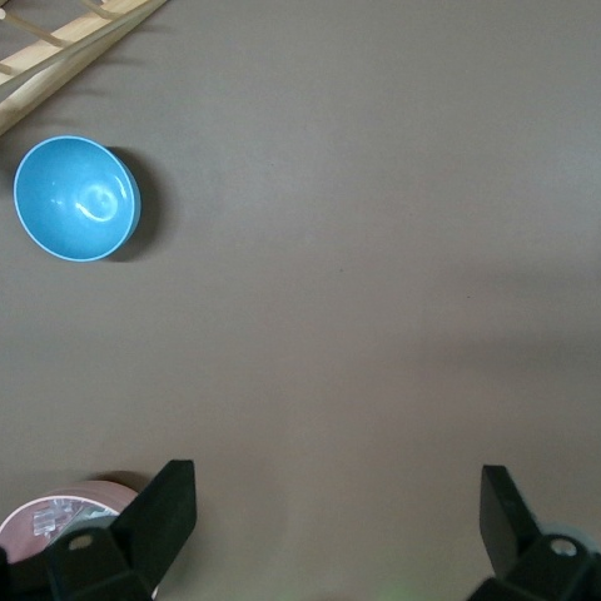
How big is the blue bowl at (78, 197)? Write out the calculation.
Real span: about 13.0 cm
Edge pixels: (34, 239), (115, 158)
Apparent span = sqrt((115 - 34)^2 + (239 - 158)^2) = 115 px
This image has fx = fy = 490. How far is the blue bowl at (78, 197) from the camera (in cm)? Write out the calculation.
Distance from the camera = focal length * real span / apparent span = 490 * 13.0 / 115 = 55.4 cm
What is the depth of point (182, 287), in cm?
59.6
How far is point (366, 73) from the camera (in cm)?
54.8
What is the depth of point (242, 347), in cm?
60.8
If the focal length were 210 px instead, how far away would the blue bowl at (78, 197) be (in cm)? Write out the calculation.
Distance from the camera = focal length * real span / apparent span = 210 * 13.0 / 115 = 23.7 cm
